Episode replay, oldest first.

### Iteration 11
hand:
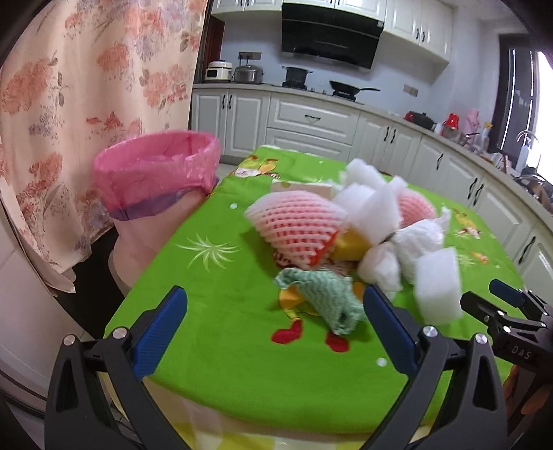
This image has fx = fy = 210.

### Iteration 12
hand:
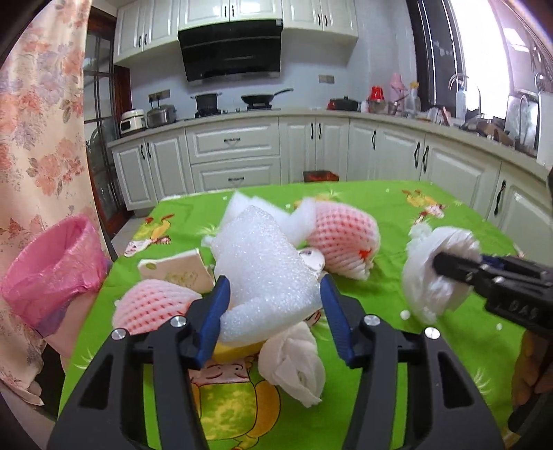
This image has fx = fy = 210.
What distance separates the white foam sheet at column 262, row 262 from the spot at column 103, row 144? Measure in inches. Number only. 91.1
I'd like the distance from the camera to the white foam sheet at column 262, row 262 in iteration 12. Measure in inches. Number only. 4.7
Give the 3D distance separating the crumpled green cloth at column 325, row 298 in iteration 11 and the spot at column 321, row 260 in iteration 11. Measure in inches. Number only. 2.3
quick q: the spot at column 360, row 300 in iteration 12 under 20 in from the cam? Yes
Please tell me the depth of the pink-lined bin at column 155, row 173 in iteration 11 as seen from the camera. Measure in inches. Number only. 9.6
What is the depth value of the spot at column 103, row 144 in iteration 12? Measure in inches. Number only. 57.7
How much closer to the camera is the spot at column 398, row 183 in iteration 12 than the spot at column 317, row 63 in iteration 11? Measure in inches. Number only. 45.3
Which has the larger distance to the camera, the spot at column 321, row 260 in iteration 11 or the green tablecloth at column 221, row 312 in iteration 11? spot at column 321, row 260 in iteration 11
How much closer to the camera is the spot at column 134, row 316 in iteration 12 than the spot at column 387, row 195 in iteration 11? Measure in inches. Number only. 2.5
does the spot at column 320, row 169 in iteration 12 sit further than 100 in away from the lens No
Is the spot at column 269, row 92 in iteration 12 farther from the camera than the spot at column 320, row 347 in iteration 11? Yes
